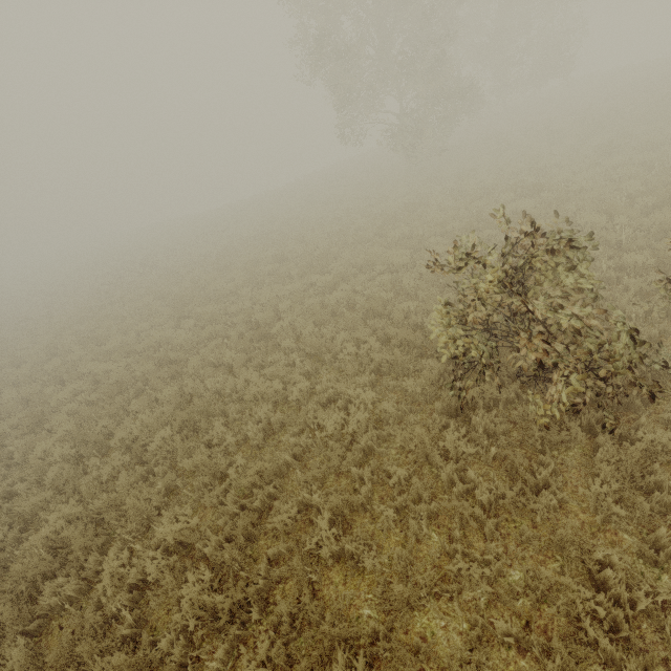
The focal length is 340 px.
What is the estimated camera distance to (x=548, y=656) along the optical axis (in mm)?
3088

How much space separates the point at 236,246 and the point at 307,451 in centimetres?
1718

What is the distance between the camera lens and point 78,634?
4.27 m

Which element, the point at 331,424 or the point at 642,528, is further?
the point at 331,424

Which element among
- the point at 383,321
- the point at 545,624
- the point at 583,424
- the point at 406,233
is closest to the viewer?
the point at 545,624

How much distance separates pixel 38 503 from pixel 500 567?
8.27m

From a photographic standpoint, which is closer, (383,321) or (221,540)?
(221,540)

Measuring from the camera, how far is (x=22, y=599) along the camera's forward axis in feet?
16.7

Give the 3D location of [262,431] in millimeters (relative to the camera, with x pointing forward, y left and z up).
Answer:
(6820, 1481, -1950)

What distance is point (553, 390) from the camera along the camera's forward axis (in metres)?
4.36

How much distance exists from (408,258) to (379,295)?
2.36 meters

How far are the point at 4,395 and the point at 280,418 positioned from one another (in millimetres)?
11711

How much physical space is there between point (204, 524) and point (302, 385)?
9.69 ft

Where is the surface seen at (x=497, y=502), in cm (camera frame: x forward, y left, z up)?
(448, -217, -224)

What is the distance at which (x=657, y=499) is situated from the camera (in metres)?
3.89

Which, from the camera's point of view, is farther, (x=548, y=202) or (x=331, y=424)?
(x=548, y=202)

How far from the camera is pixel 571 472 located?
4.56 metres

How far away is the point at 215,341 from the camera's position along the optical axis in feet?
33.4

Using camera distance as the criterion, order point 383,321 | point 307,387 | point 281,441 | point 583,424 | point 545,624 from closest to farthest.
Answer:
point 545,624
point 583,424
point 281,441
point 307,387
point 383,321

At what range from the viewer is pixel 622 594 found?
315cm

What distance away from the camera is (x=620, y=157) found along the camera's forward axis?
1230 centimetres

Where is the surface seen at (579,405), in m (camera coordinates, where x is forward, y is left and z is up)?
(4.73, -3.44, -0.98)

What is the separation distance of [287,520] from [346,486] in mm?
1082
